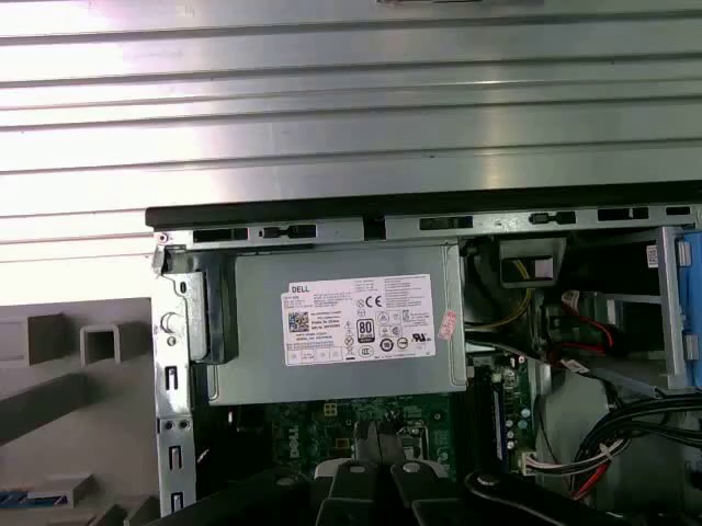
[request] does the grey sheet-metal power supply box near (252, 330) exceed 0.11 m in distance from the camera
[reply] Yes
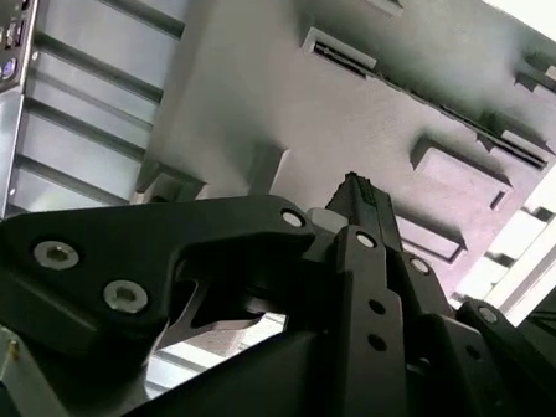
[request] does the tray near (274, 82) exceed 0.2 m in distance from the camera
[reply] Yes
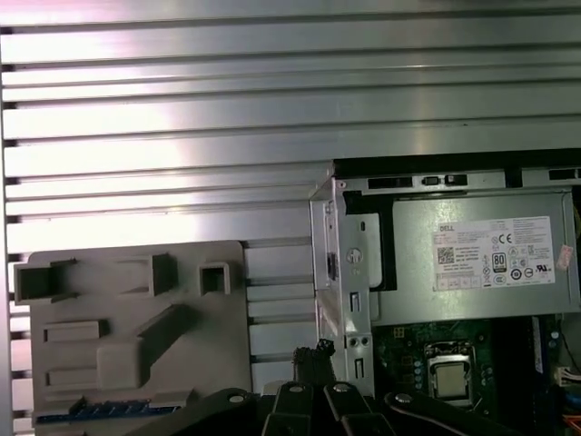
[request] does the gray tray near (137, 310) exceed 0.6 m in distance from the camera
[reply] No
